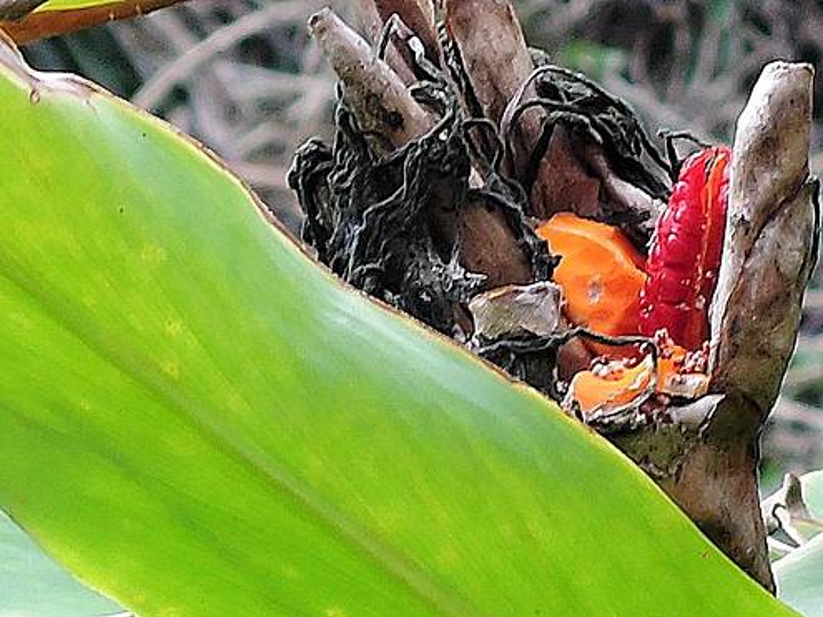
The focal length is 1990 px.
- Let's figure out how wide the red seed pod is.
- around 0.008 m
- Say the depth of the dried plant stalk seen at x=744, y=323.
- around 0.224 m
- I'm about to grab the dried plant stalk seen at x=744, y=323. How wide is it?
- around 0.009 m
- Now find how far the dried plant stalk seen at x=744, y=323 is from the red seed pod seen at x=687, y=251.
- around 0.023 m
